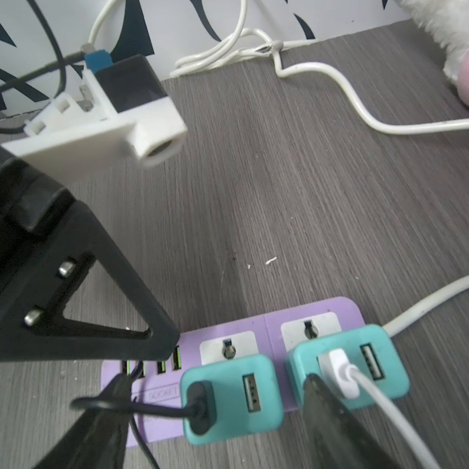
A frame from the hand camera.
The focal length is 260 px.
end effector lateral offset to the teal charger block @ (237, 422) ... Right 0.4 cm
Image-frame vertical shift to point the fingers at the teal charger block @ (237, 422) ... Down
